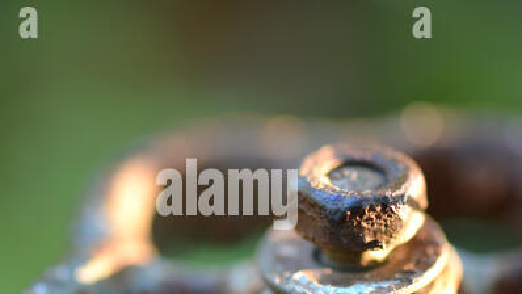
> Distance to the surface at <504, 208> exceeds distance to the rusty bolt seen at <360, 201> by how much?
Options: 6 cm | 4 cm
6 cm
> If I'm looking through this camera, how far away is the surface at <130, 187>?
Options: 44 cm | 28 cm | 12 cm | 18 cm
18 cm
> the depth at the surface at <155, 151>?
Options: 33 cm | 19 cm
19 cm
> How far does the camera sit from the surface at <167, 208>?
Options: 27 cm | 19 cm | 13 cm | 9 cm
19 cm
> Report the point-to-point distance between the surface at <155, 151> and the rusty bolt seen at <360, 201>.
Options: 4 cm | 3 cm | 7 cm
7 cm
